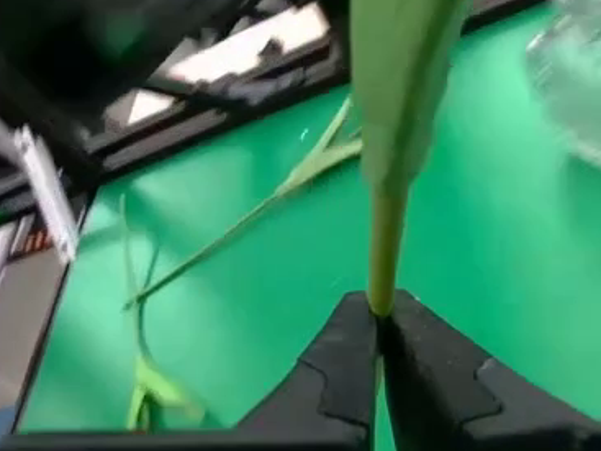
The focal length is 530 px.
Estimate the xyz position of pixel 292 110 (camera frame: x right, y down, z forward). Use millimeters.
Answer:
(-8, -119, 557)

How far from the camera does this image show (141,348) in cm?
46.5

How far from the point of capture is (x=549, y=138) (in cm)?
37.6

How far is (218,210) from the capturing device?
0.522 metres

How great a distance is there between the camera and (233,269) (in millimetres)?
464

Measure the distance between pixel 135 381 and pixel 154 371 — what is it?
20 millimetres

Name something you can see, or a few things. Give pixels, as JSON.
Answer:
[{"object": "smooth stem", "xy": [390, 248]}]

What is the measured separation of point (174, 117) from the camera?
0.643 metres

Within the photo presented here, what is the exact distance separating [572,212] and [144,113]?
535 millimetres

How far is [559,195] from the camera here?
34.7 centimetres

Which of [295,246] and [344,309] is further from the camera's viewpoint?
[295,246]

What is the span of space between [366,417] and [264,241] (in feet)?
1.332

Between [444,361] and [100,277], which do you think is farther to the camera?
[100,277]

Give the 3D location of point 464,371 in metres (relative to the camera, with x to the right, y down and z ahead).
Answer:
(0.022, 0.019, 0.070)

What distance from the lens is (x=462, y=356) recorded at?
0.075 m

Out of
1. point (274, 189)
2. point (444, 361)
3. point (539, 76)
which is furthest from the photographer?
point (274, 189)

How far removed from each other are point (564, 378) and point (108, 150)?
578mm

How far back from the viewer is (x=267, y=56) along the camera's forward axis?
61.4 centimetres
